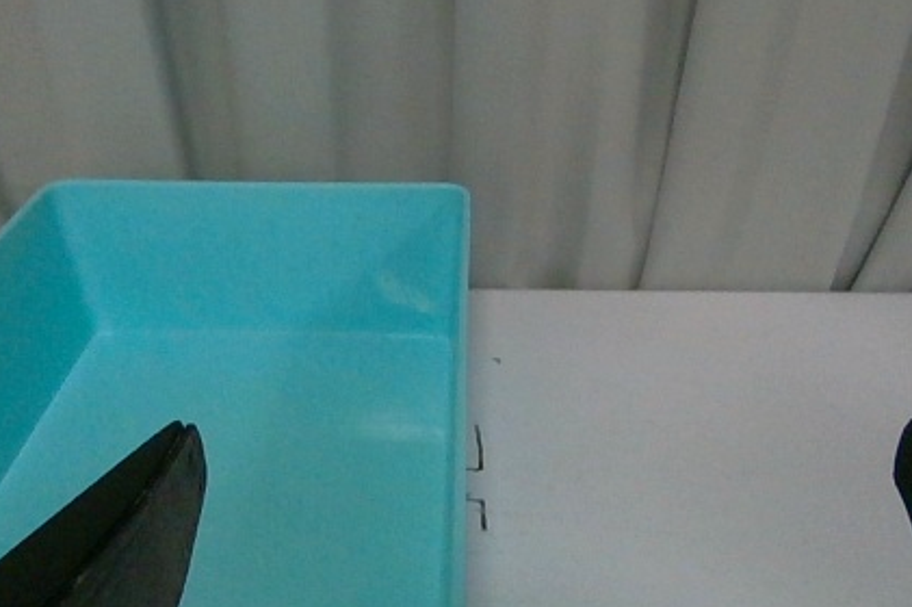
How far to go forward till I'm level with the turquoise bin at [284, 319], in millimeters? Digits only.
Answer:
356
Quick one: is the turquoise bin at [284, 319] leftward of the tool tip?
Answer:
yes
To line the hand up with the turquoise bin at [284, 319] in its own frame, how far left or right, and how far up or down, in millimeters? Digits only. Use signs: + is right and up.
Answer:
-115, -232
